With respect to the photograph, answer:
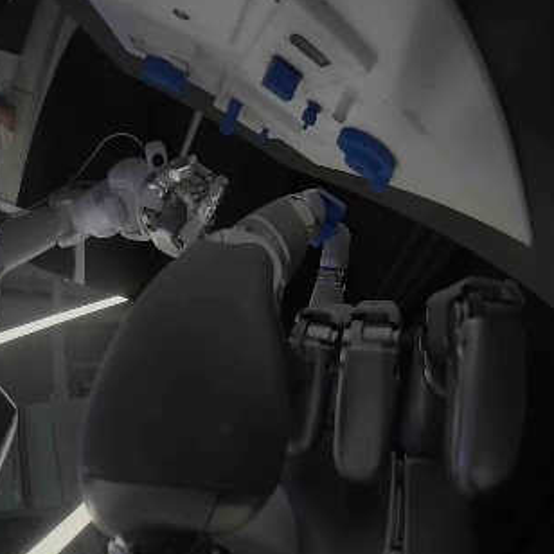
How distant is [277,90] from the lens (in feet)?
0.48

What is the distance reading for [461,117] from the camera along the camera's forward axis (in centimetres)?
9.6

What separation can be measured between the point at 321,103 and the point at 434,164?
0.11 m

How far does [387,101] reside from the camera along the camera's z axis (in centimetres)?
13.2

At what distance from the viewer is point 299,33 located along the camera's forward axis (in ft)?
0.34

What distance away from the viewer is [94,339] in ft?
6.78

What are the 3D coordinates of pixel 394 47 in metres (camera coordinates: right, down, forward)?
(0.056, -0.086, 0.087)

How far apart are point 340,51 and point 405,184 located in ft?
0.60

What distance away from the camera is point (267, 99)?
0.832 feet

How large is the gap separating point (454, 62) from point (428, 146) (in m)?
0.08

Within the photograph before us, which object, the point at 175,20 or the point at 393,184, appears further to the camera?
the point at 393,184

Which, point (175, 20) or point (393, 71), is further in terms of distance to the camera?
point (175, 20)

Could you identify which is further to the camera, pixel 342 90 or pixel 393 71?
pixel 342 90

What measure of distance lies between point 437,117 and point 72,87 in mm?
1554

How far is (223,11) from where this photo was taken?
10.9 centimetres

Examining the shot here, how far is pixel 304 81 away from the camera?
15.5 centimetres

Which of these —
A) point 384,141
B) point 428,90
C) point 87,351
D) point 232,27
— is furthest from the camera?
point 87,351

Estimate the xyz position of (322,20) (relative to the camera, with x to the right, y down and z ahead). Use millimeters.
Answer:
(23, -97, 90)

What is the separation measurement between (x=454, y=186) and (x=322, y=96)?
0.12 metres

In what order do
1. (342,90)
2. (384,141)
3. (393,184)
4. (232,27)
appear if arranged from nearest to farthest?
(232,27), (342,90), (384,141), (393,184)

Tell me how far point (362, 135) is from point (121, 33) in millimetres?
315

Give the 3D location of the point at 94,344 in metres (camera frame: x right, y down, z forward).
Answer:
(-1.912, 0.569, 2.071)

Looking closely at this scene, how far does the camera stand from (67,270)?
1180 mm
